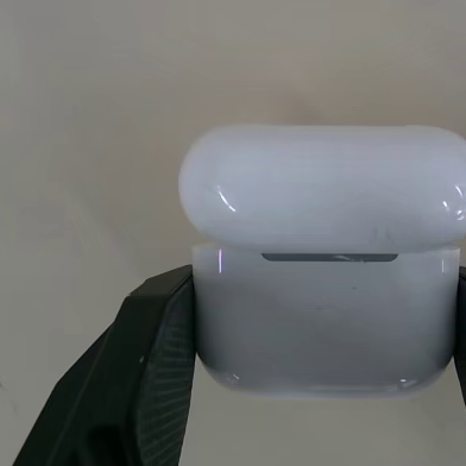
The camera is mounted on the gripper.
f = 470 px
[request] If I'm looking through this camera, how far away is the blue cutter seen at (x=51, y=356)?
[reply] Not in frame
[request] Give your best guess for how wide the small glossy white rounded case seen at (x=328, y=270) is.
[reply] 2 inches
